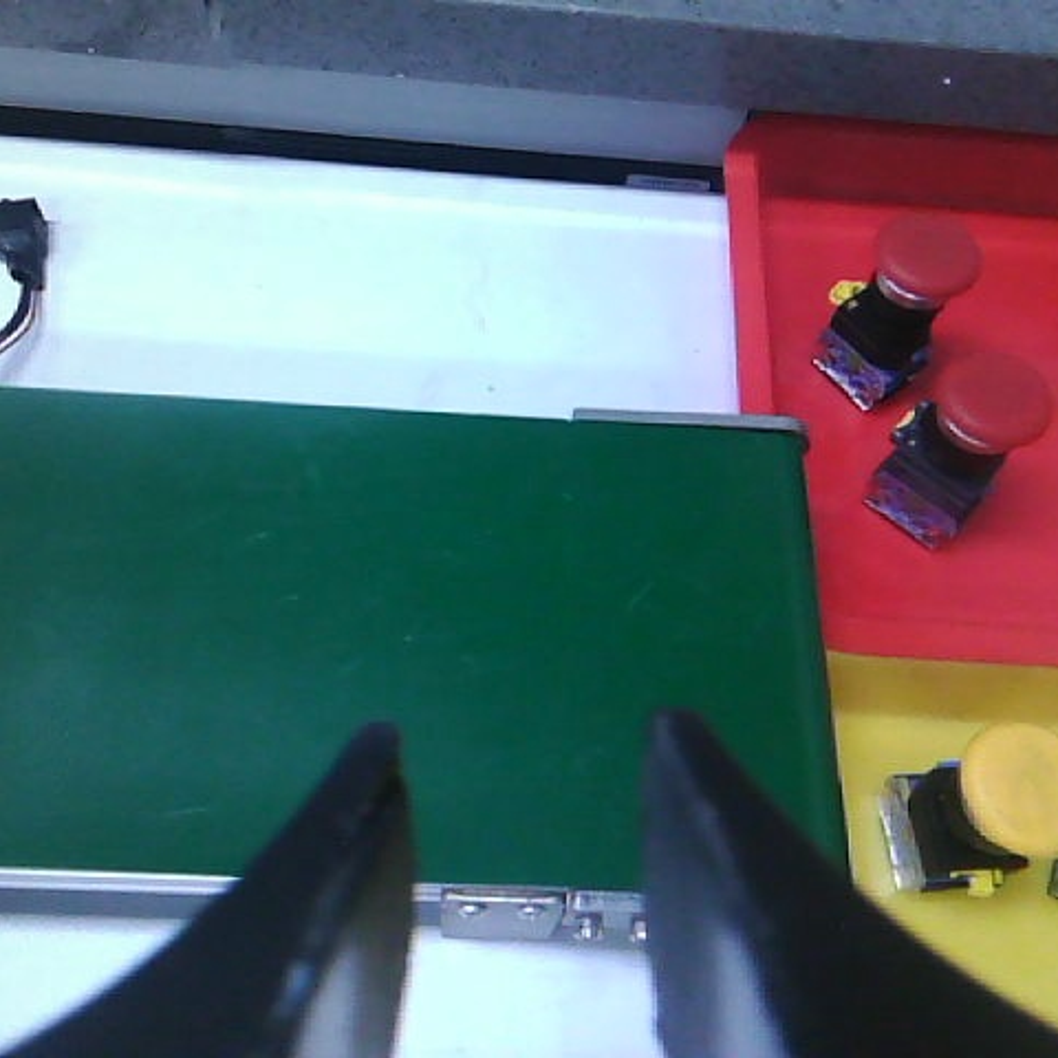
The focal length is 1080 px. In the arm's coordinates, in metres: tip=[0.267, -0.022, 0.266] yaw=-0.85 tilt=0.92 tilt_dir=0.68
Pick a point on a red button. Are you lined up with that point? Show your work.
Red button: at (926, 252)
Spot straight below the gripper: (517, 1049)
Gap right in the picture ≈ 0.149 m
Gap up in the picture ≈ 0.246 m
Picture right, in the arm's axes = (cos(yaw), sin(yaw)) = (cos(-0.85), sin(-0.85)) = (0.660, -0.751)
Picture up, in the arm's axes = (-sin(yaw), cos(yaw)) = (0.751, 0.660)
Move = gap right * picture right + gap up * picture up = 0.149 * (0.660, -0.751) + 0.246 * (0.751, 0.660) = (0.283, 0.050) m
Target = tip + move = (0.267, -0.022) + (0.283, 0.050) = (0.550, 0.028) m
Length of the move = sqrt(0.283^2 + 0.050^2) = 0.287 m
Lined up (within 0.02 m)? 0.287 >= 0.02, so no
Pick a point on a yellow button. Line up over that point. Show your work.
Yellow button: at (1028, 787)
Spot straight below the gripper: (517, 1049)
Gap right in the picture ≈ 0.139 m
Gap up in the picture ≈ 0.055 m
Picture right, in the arm's axes = (cos(yaw), sin(yaw)) = (cos(-0.85), sin(-0.85)) = (0.660, -0.751)
Picture up, in the arm's axes = (-sin(yaw), cos(yaw)) = (0.751, 0.660)
Move = gap right * picture right + gap up * picture up = 0.139 * (0.660, -0.751) + 0.055 * (0.751, 0.660) = (0.133, -0.068) m
Target = tip + move = (0.267, -0.022) + (0.133, -0.068) = (0.400, -0.090) m
Length of the move = sqrt(0.133^2 + (-0.068)^2) = 0.149 m
Lined up before the move (within 0.02 m)? 0.149 >= 0.02, so no
